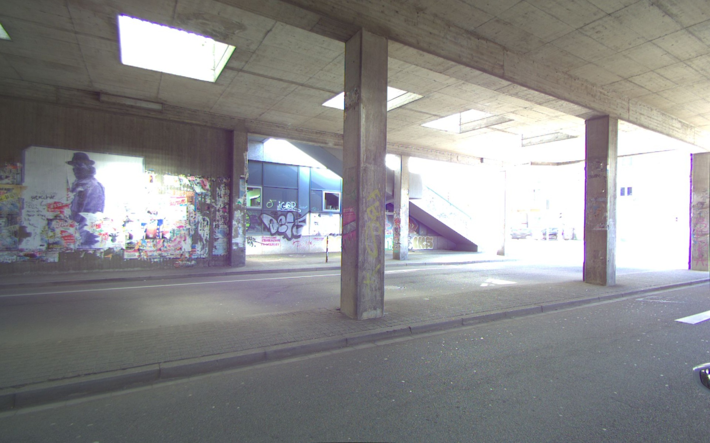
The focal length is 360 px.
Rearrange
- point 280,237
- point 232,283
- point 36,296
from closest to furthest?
point 36,296
point 232,283
point 280,237

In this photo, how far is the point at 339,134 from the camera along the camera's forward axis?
5.45 meters

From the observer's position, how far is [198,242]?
11.9 meters

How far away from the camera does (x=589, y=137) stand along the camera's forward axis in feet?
30.1

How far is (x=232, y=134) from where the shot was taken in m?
12.2

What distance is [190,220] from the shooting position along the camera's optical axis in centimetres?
1176

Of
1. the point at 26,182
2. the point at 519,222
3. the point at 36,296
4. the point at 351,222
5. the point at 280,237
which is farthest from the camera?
the point at 519,222

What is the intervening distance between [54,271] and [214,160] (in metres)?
5.26

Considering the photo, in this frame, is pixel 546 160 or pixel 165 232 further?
pixel 546 160

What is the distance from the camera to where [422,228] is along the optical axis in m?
21.4

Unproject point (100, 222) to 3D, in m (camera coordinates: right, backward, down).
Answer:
(-7.41, -10.48, -0.05)

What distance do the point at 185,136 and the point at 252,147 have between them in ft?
15.2

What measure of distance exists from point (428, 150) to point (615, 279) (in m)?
9.33

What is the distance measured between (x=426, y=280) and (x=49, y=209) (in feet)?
33.9

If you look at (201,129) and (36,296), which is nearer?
(36,296)

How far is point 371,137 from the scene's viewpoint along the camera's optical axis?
5.35 meters

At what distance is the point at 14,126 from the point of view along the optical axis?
949 centimetres

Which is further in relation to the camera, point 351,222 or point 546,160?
point 546,160

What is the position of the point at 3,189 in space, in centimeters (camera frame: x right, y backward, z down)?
(-918, -943, -87)

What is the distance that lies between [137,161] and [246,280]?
5.10m

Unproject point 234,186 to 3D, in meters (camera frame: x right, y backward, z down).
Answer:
(-4.15, -12.23, -1.21)

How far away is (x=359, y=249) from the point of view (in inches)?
205

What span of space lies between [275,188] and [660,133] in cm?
1409
